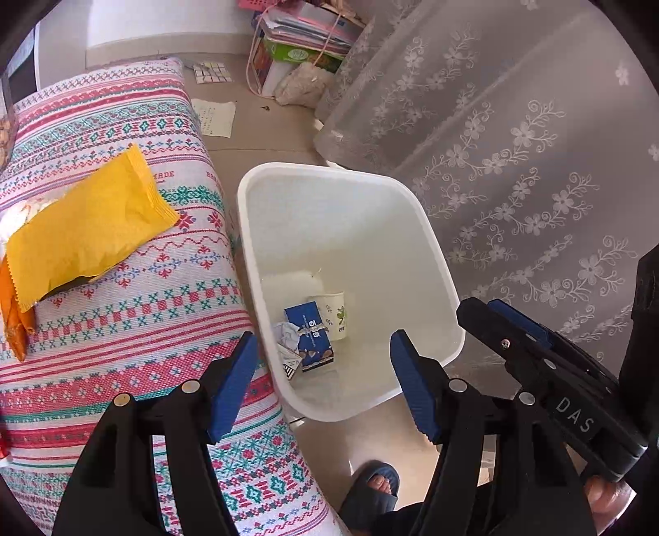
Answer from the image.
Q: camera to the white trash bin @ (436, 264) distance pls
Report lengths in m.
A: ~0.277 meters
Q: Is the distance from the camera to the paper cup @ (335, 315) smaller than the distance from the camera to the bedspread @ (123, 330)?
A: no
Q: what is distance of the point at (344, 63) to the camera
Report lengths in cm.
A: ~50.4 centimeters
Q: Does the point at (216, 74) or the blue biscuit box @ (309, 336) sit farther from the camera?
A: the point at (216, 74)
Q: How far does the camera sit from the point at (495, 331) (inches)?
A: ~4.1 inches
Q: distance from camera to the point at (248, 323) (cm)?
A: ~16.6 centimeters
